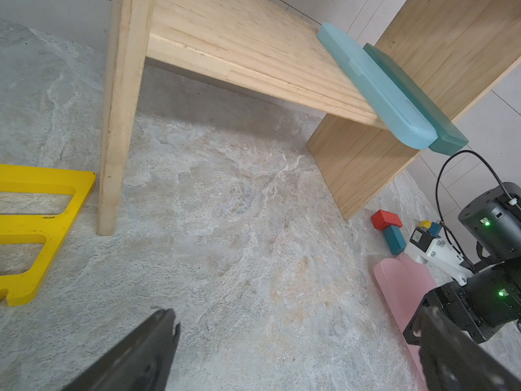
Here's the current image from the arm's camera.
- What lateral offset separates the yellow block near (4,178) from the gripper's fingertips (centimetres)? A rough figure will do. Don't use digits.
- Left by twenty-seven centimetres.
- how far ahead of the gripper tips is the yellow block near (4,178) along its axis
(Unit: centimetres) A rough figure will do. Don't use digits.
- Fifteen centimetres.
